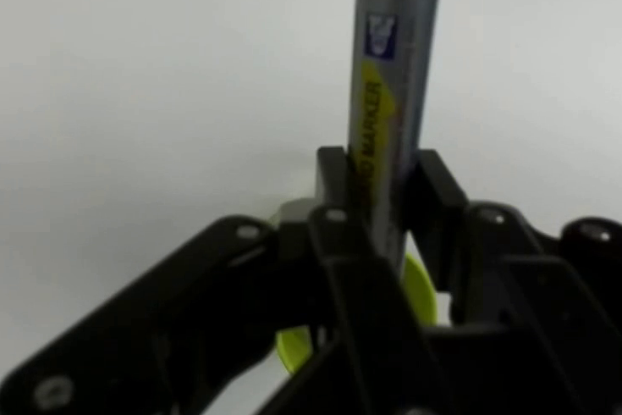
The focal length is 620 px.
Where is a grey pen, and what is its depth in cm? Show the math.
Pixel: (389, 67)
Edges: (350, 102), (422, 111)
Size in the image = √((422 - 350)² + (111 - 102)²) = 73 px
Physical size ≈ 1.7 cm
Distance from the camera = focal length × physical size / size in the image = 620 × 1.7 / 73 = 14.4 cm
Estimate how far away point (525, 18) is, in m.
0.41
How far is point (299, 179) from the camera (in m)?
0.40
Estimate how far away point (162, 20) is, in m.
0.38
